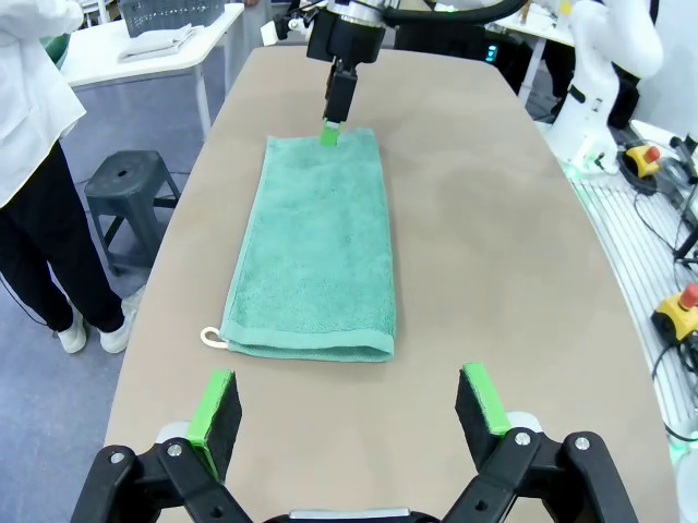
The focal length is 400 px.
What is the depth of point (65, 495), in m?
0.921
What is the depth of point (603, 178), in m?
0.820
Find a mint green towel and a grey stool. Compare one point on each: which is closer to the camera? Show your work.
Mint green towel: at (311, 296), depth ≈ 41.1 cm
Grey stool: at (122, 190), depth ≈ 118.9 cm
Compare the depths: 41.1 < 118.9
Closer: mint green towel
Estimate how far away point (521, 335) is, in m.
0.401
